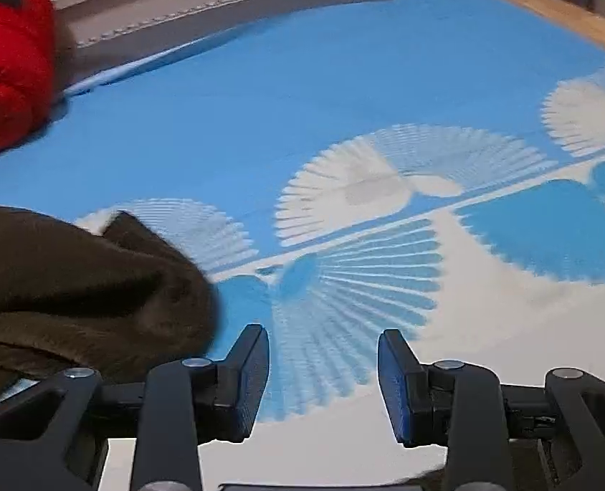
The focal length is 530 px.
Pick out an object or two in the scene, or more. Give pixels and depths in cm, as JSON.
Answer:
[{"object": "sheet", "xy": [401, 107], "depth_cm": 59.0}, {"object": "pants", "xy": [41, 299], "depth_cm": 38.7}]

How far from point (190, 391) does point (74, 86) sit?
91.9 centimetres

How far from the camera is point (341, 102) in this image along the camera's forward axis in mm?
630

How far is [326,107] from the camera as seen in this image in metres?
0.624

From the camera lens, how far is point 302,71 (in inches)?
28.58

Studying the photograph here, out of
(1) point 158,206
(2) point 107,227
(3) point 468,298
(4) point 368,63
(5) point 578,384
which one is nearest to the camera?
(5) point 578,384

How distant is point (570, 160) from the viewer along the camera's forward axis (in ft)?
1.473

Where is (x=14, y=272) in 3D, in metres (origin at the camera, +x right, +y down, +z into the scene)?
(-0.234, 0.024, 0.390)

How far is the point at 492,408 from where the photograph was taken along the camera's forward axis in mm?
79

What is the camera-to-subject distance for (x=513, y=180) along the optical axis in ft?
1.464

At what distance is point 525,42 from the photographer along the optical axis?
64.9cm

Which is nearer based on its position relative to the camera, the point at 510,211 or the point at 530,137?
the point at 510,211

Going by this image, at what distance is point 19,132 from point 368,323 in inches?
25.75

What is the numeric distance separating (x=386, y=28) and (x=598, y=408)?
81.3 centimetres

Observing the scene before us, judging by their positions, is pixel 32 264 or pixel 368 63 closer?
pixel 32 264

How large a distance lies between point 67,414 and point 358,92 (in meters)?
0.611

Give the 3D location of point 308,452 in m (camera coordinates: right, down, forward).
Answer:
(0.003, 0.120, 0.293)

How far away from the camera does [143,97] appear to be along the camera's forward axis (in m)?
0.777
